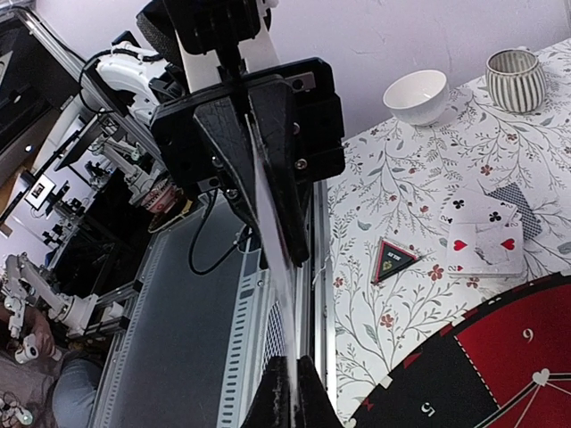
**Question:** Guess how far the point at (22, 185) is from the lens.
**Answer:** Roughly 253.6 centimetres from the viewpoint.

**Question:** How far is the striped grey-and-white cup located at (517, 79) from the point at (468, 230)?
**Answer:** ~23.6 centimetres

**Question:** Am I right that the striped grey-and-white cup located at (517, 79) is closer to the camera than the point at (420, 42), or not?
**Answer:** Yes.

**Question:** Is it the point at (424, 73) or the point at (293, 55) that's farther from the camera?
**Answer:** Farther: the point at (293, 55)

**Question:** distance camera the point at (468, 230)
**Answer:** 29.2 centimetres, roughly.

**Question:** camera to the point at (141, 67) distance pls
**Answer:** Depth: 30.0 centimetres.

**Question:** Please determine how far apart the point at (424, 73) and the point at (141, 67) are.
**Answer:** Looks like 45.4 centimetres.

**Question:** How far off is the point at (368, 244) from whoever took this picture?
**Answer:** I'd say 39.6 centimetres.

